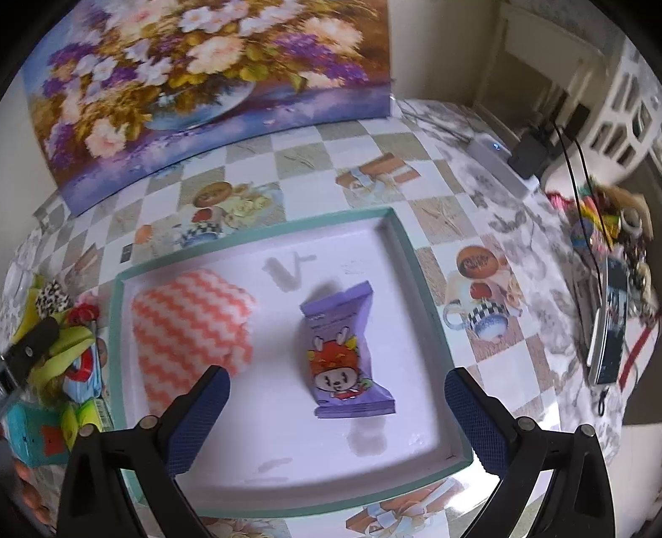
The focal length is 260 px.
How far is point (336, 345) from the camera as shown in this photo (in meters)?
0.164

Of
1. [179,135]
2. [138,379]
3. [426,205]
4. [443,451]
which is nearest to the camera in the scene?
[443,451]

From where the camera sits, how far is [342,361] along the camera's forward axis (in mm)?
157

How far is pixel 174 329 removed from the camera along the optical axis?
171mm

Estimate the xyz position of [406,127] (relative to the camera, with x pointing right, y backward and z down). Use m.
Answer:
(0.112, -0.337, -0.216)

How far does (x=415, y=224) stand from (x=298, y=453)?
0.242 meters

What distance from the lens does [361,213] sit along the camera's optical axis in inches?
9.08

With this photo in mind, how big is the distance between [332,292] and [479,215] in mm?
200

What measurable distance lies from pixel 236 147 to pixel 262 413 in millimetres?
335

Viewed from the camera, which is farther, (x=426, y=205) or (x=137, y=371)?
(x=426, y=205)

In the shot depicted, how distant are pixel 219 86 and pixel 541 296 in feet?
1.571

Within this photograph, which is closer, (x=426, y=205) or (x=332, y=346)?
(x=332, y=346)

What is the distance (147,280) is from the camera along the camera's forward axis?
221mm

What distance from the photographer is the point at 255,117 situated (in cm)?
31.1

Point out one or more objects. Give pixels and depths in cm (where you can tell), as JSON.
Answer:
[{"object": "purple snack packet", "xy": [350, 366], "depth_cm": 15.4}, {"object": "large flower painting", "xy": [204, 80]}, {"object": "orange-and-white zigzag sponge", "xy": [191, 318], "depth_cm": 18.0}, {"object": "teal box", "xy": [31, 432]}]

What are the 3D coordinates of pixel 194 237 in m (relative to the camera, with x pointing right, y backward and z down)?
(-0.149, -0.254, -0.037)

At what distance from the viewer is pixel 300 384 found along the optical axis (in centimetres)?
18.7

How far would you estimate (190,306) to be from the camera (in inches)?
7.28
